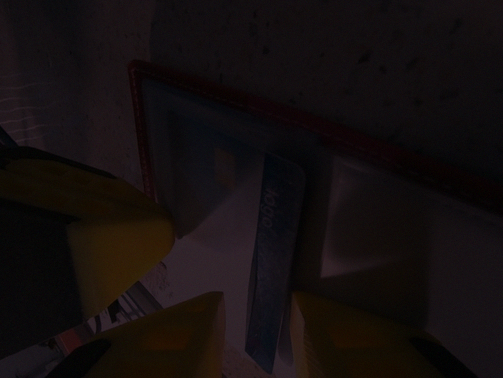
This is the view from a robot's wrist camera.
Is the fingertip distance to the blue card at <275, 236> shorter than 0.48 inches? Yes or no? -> No
